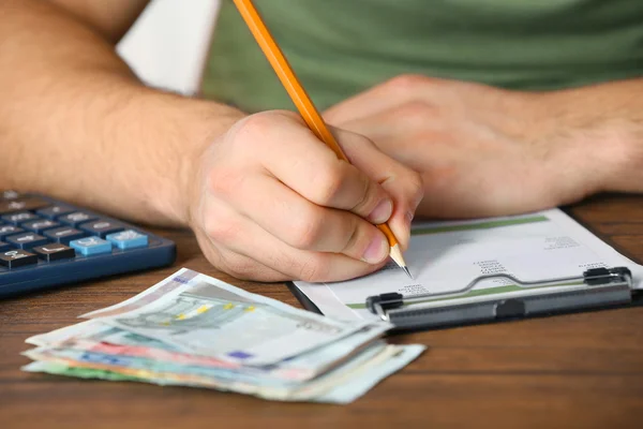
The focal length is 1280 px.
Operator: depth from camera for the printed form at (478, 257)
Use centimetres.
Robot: Around 62.5 centimetres
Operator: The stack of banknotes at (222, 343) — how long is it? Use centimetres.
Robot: Around 15.5 centimetres
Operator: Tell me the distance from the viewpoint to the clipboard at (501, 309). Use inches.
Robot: Around 21.9 inches
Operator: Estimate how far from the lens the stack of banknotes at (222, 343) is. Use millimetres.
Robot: Around 518 millimetres
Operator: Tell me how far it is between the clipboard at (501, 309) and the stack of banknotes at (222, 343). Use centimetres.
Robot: Around 12.5 centimetres
